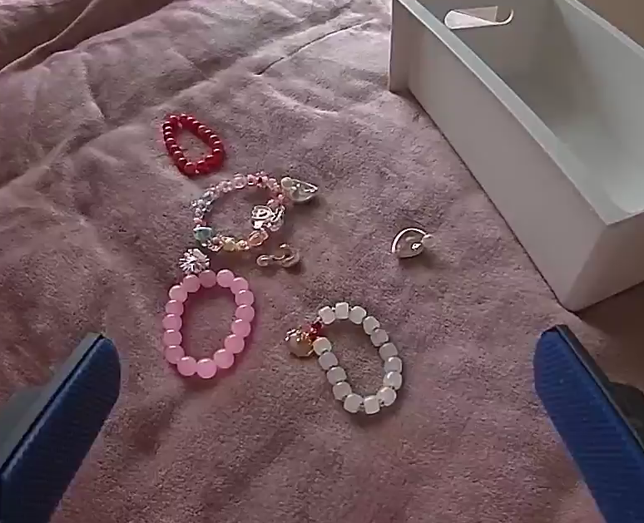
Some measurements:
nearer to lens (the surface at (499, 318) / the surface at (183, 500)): the surface at (183, 500)
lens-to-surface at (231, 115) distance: 45.2 cm
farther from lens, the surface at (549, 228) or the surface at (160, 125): the surface at (160, 125)
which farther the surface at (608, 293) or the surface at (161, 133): the surface at (161, 133)
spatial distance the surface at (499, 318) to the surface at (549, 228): 6.5 cm
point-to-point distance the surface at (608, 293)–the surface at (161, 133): 39.2 cm
